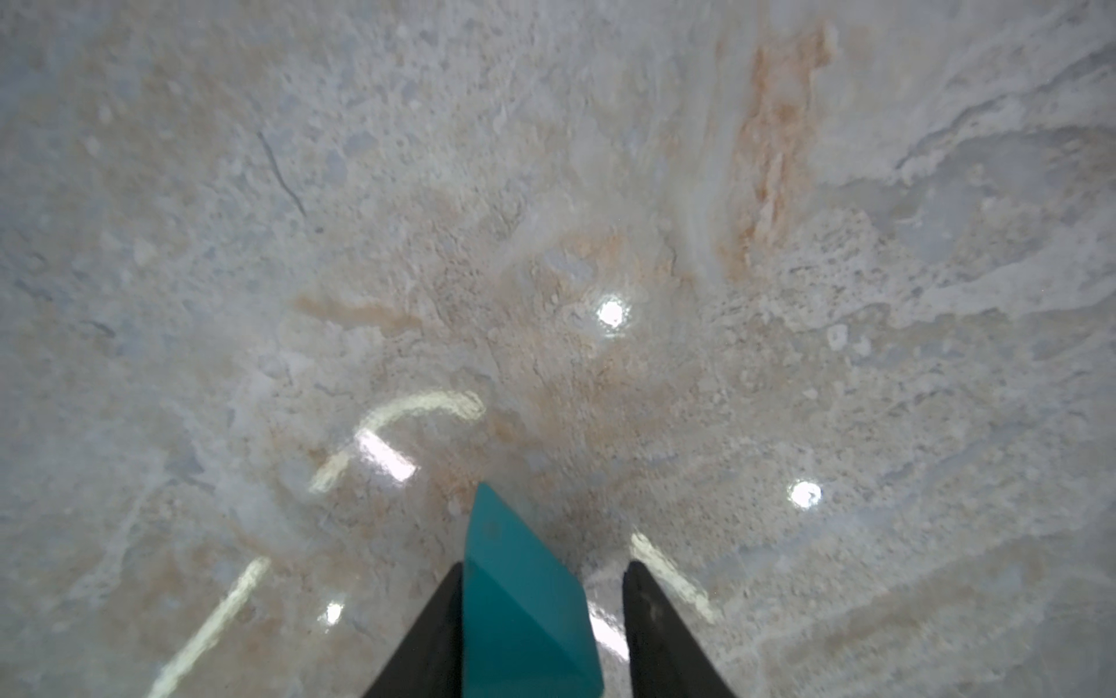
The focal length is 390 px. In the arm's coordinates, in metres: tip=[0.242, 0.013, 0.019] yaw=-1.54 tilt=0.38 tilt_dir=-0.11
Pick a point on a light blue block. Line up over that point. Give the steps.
Light blue block: pixel (525, 612)
Going straight down, the gripper lands at: (550, 576)
Offset right in the image ≈ -0.006 m
Offset up in the image ≈ 0.007 m (as if seen from straight overhead; perspective puts the point's pixel below the landing spot)
Image right, in the arm's axes = (cos(yaw), sin(yaw)) = (cos(-1.54), sin(-1.54)) = (0.031, -1.000)
Image up, in the arm's axes = (-sin(yaw), cos(yaw)) = (1.000, 0.031)
Move = offset right × image right + offset up × image up = -0.006 × (0.031, -1.000) + 0.007 × (1.000, 0.031) = (0.007, 0.006) m
Goal = tip + move = (0.242, 0.013) + (0.007, 0.006) = (0.249, 0.019) m
Length of the move = √(0.007² + 0.006²) = 0.009 m
Lined up already (within 0.02 m)? 0.009 < 0.02, so yes
